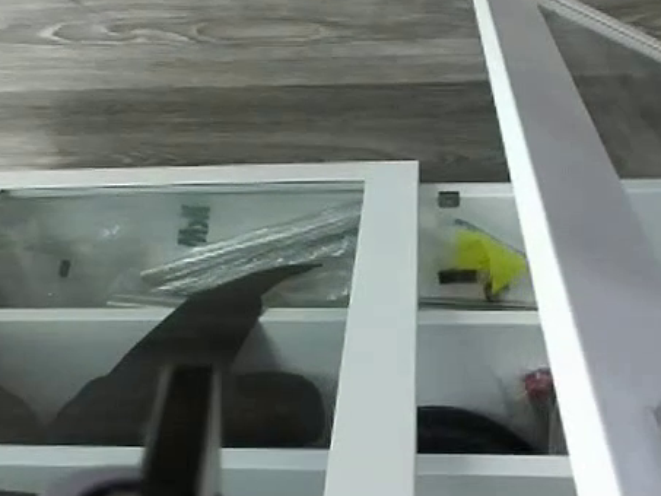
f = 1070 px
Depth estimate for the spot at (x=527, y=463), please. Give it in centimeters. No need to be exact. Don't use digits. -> Eighty-seven centimetres.
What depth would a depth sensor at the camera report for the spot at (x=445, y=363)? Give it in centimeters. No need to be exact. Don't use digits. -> One hundred thirteen centimetres.
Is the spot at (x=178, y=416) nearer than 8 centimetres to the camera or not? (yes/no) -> No.
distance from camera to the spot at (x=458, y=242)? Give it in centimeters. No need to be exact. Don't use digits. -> One hundred thirty-seven centimetres.
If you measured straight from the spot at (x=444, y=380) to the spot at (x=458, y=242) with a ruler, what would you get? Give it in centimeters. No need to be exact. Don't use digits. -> Twenty-eight centimetres.
